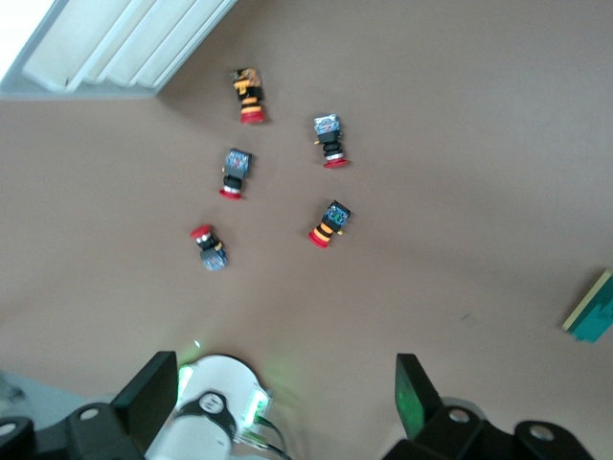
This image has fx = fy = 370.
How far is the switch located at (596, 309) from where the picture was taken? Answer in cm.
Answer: Roughly 60.5 cm
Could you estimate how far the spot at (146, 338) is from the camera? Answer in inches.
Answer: Roughly 30.3 in
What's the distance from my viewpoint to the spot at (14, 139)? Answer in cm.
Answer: Roughly 64.7 cm
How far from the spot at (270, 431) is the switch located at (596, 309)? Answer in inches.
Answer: Roughly 26.6 in
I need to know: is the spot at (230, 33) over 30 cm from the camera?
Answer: Yes
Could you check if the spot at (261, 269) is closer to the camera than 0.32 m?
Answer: No
